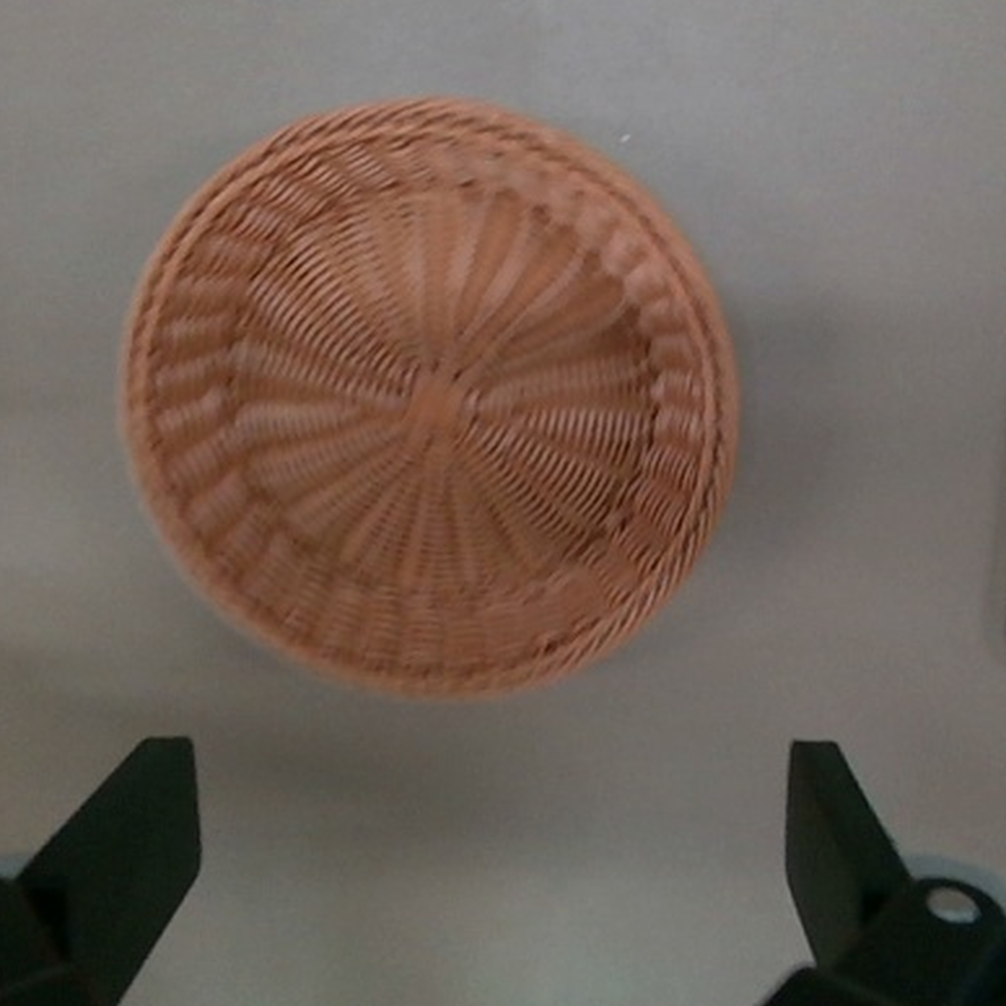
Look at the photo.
* **width of the basket:** 29.1 cm
* **camera-to-basket distance:** 51.8 cm
